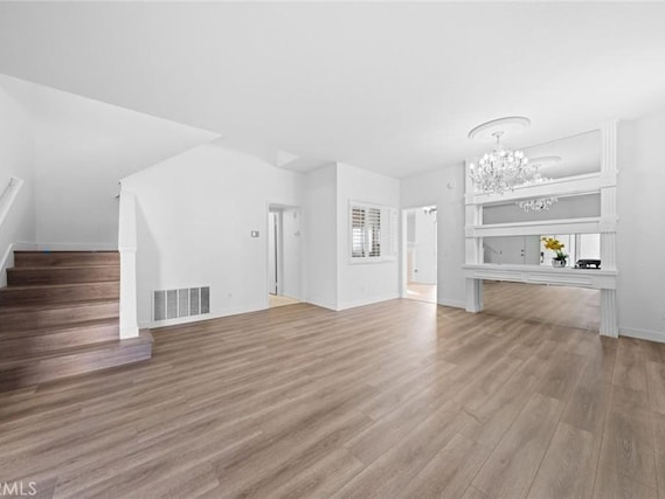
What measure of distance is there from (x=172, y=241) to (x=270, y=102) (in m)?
2.64

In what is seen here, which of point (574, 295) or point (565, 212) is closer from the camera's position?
point (565, 212)

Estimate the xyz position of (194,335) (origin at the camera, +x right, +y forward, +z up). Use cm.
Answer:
(-185, 362, -116)

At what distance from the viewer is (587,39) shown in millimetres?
2056

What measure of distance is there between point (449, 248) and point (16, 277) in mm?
6257

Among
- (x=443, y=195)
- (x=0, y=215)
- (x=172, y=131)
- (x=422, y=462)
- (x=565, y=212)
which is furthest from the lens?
(x=443, y=195)

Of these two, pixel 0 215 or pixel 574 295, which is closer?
pixel 0 215

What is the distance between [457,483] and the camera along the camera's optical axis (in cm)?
134

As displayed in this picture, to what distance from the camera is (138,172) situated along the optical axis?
12.8 feet

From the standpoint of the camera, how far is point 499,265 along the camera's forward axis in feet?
14.7

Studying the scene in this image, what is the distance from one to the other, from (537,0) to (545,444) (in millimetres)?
2796

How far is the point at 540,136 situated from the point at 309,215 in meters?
4.11

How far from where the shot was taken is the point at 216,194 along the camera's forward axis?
4.64 meters

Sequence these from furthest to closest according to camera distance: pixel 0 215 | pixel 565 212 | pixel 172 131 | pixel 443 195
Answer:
pixel 443 195 > pixel 565 212 > pixel 172 131 > pixel 0 215

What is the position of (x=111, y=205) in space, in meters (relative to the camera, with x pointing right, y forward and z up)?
(-3.28, 4.02, 0.66)

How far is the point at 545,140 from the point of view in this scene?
13.2 feet

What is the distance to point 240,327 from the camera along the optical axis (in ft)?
13.1

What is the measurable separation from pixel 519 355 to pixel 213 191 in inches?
193

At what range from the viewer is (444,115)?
3.26m

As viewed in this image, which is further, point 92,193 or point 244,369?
point 92,193

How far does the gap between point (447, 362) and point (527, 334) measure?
1684 mm

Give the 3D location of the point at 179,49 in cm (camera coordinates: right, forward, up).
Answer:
(-123, 217, 161)

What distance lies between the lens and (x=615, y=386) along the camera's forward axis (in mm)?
2267
